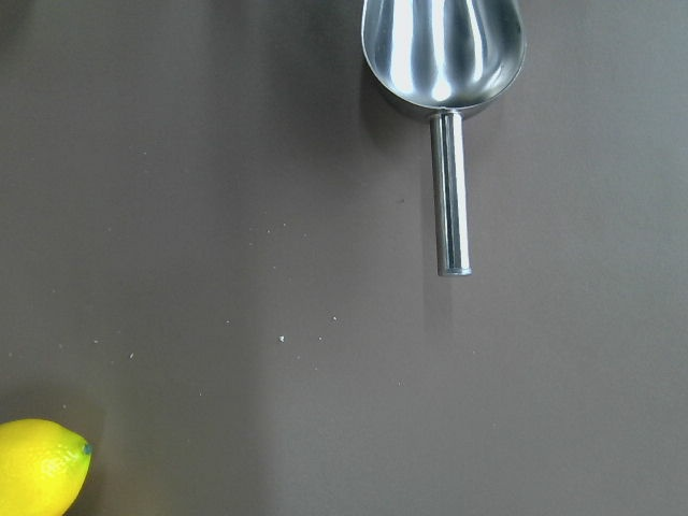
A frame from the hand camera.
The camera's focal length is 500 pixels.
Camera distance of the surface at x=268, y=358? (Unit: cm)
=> 32.8 cm.
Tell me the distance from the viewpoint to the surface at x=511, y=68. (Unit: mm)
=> 294 mm.
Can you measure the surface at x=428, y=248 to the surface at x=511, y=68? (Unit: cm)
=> 12.1 cm.
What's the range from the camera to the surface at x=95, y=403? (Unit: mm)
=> 323 mm.
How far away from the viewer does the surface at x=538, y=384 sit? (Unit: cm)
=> 33.6 cm.
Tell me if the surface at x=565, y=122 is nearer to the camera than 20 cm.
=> No.
